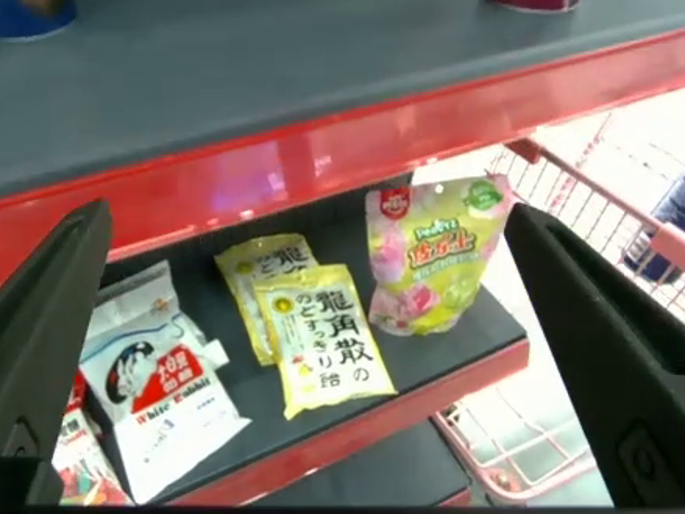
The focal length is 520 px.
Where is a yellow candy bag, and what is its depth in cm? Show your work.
Pixel: (331, 366)
Opposite edges: (278, 348), (369, 326)
Apparent size = √((369 - 278)² + (348 - 326)²) = 94 px
Real size ≈ 11.9 cm
Distance from the camera = focal length × real size / apparent size = 520 × 11.9 / 94 = 65.8 cm
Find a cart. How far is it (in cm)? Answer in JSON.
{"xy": [515, 435], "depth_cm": 101.1}
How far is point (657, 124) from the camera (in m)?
0.809
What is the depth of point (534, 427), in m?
1.005
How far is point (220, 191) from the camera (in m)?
0.247
